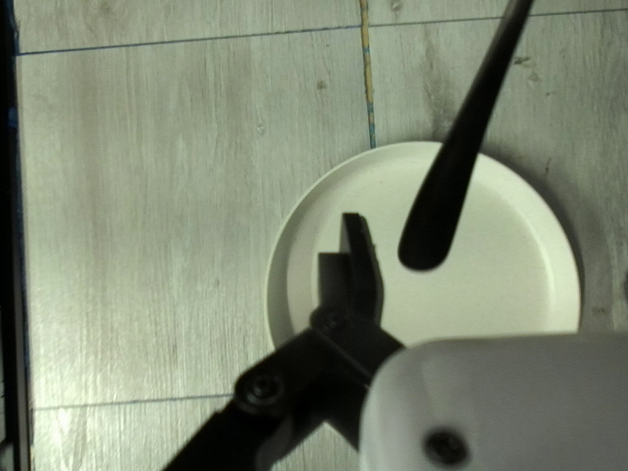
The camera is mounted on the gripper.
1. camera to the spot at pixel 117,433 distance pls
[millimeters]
394
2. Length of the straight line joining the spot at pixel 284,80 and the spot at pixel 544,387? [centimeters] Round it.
38
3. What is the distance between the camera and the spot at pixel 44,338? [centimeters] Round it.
40
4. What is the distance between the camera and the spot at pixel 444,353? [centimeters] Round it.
8
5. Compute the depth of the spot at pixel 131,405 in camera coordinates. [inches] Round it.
16
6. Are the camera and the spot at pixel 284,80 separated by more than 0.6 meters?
no
